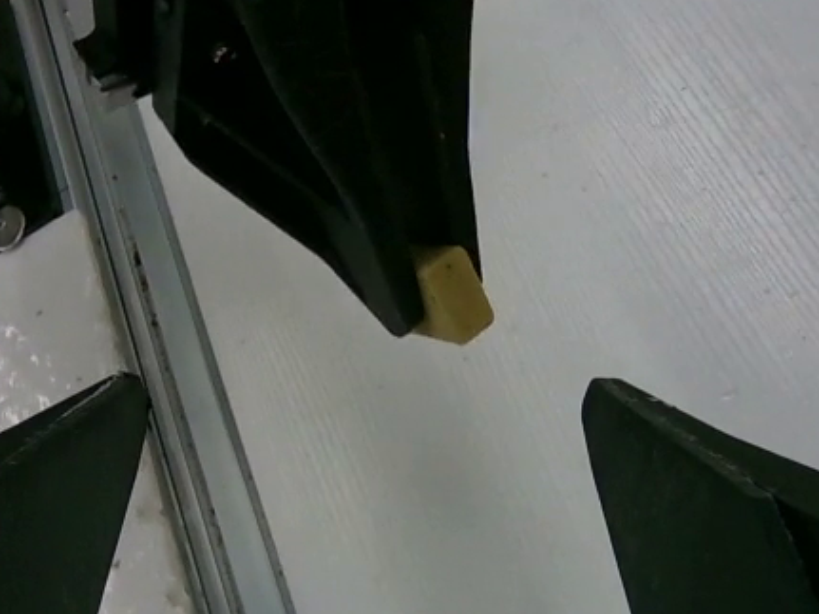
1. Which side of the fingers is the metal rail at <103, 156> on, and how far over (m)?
My estimate is 0.160m left.
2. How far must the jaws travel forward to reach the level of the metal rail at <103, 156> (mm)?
Estimated 280mm.
